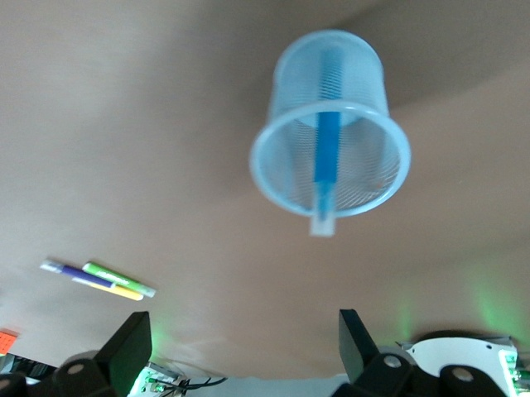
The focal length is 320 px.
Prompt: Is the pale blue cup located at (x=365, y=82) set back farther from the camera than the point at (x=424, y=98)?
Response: no

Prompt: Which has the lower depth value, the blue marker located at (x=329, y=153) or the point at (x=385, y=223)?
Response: the blue marker located at (x=329, y=153)

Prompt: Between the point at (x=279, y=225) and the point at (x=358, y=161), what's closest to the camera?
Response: the point at (x=358, y=161)

